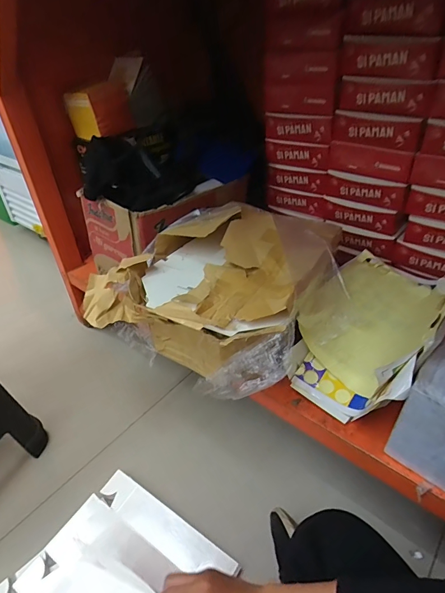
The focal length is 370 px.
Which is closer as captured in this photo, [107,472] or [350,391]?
[350,391]

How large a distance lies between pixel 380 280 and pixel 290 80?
464 millimetres

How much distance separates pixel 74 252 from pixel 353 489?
0.863 metres

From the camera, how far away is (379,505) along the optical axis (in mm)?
661

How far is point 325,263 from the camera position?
26.07 inches

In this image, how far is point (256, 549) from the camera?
0.616 meters

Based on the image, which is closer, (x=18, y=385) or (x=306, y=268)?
(x=306, y=268)

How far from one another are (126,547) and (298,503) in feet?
1.019

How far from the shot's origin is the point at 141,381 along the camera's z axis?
35.71 inches

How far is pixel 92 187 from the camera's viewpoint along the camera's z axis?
769 mm

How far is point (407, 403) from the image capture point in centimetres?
47.3

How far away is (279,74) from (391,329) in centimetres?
58.5

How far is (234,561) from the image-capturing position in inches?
23.55

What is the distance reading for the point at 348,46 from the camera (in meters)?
0.682

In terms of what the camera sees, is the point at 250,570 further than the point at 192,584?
Yes

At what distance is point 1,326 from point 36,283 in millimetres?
450

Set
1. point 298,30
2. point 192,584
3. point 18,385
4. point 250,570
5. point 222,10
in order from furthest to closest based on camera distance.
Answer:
point 18,385 → point 222,10 → point 298,30 → point 250,570 → point 192,584

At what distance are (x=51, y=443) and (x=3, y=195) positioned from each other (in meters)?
1.148

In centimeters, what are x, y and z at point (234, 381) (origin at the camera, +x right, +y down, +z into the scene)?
(2.0, 14.5, 62.1)

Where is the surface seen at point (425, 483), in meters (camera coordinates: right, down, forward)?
(0.284, 0.263, 0.514)

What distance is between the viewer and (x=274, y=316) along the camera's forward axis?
569 millimetres

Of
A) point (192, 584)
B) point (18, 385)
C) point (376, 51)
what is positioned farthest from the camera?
point (18, 385)

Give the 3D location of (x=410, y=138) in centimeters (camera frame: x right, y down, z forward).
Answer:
(35.8, -30.1, 69.7)
